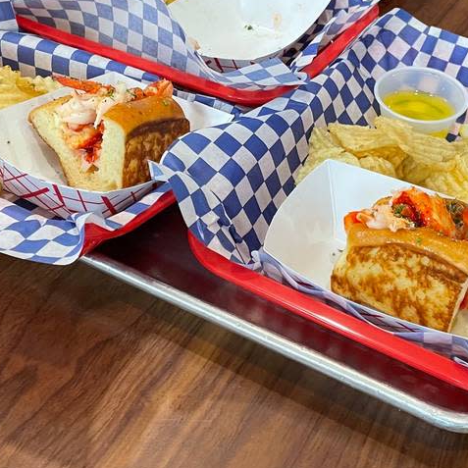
1. Please tell me the depth of the metal serving tray near <286, 330> as seen from the camera. Give it in millimeters. Just the number.
515
